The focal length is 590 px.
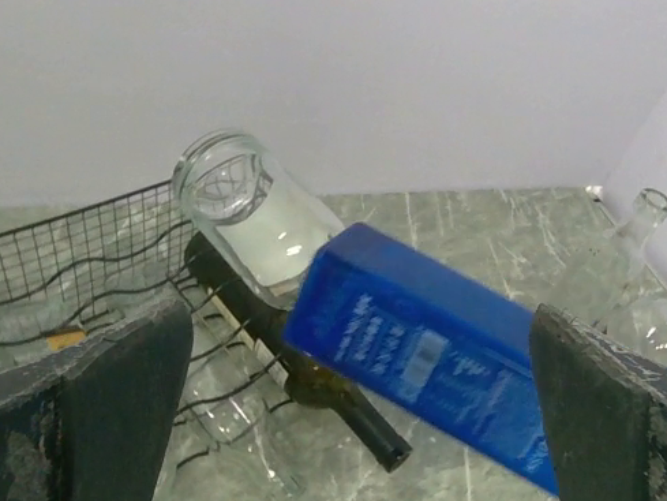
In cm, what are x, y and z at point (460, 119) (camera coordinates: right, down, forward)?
(17.0, -17.4, 77.0)

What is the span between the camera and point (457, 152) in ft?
2.667

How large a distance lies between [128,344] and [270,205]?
16.84 inches

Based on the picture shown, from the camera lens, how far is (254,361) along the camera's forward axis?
595 millimetres

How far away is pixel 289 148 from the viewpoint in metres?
0.730

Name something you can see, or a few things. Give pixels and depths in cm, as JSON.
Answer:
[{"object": "wine bottle", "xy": [427, 352], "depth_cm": 27.8}, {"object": "wine rack", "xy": [11, 277], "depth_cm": 61.0}]

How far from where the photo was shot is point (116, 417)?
0.358ft

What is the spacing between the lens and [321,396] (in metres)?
0.522

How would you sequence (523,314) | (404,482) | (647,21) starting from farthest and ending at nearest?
(647,21)
(404,482)
(523,314)

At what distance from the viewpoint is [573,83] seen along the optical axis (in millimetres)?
779

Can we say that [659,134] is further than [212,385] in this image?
Yes

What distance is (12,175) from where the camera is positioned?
65.4cm

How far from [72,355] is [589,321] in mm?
532

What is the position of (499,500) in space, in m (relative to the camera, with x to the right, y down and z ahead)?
(0.157, 0.234, 0.543)

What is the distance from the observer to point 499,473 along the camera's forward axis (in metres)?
0.562

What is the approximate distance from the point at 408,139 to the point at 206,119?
0.262 m

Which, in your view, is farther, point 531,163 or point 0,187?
point 531,163

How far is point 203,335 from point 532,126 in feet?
1.746
